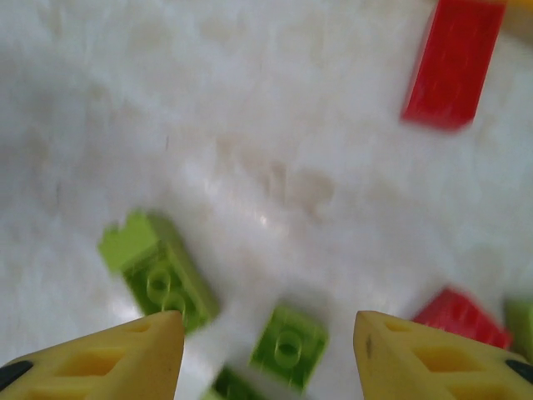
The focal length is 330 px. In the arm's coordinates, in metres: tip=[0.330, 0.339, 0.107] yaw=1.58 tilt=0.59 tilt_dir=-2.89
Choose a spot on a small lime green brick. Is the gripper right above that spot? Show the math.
Small lime green brick: at (289, 346)
Where the gripper would land: (293, 285)
Gap right in the image ~ -0.001 m
Gap up in the image ~ -0.027 m
Image right, in the arm's axes = (cos(yaw), sin(yaw)) = (cos(1.58), sin(1.58)) = (-0.009, 1.000)
Image up, in the arm's axes = (-sin(yaw), cos(yaw)) = (-1.000, -0.009)
Move = gap right * image right + gap up * image up = -0.001 * (-0.009, 1.000) + (-0.027) * (-1.000, -0.009) = (0.027, -0.001) m
Goal = tip + move = (0.330, 0.339) + (0.027, -0.001) = (0.357, 0.338) m
Length of the move = sqrt(0.027**2 + (-0.001)**2) = 0.027 m
Lined up (within 0.02 m)? 0.027 >= 0.02, so no
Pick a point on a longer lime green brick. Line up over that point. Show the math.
Longer lime green brick: at (162, 275)
Where the gripper would land: (293, 285)
Gap right in the image ~ -0.069 m
Gap up in the image ~ 0.008 m
Image right, in the arm's axes = (cos(yaw), sin(yaw)) = (cos(1.58), sin(1.58)) = (-0.009, 1.000)
Image up, in the arm's axes = (-sin(yaw), cos(yaw)) = (-1.000, -0.009)
Move = gap right * image right + gap up * image up = -0.069 * (-0.009, 1.000) + 0.008 * (-1.000, -0.009) = (-0.007, -0.069) m
Goal = tip + move = (0.330, 0.339) + (-0.007, -0.069) = (0.323, 0.270) m
Length of the move = sqrt((-0.007)**2 + (-0.069)**2) = 0.069 m
Lined up already (within 0.02 m)? 0.069 >= 0.02, so no
